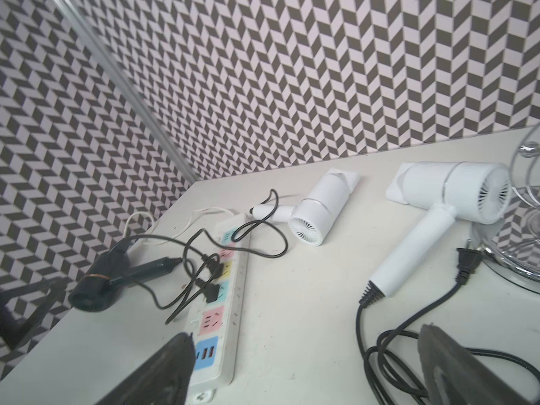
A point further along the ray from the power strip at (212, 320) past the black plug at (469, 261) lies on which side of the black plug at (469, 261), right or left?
right
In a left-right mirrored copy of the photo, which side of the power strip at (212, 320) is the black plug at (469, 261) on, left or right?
left
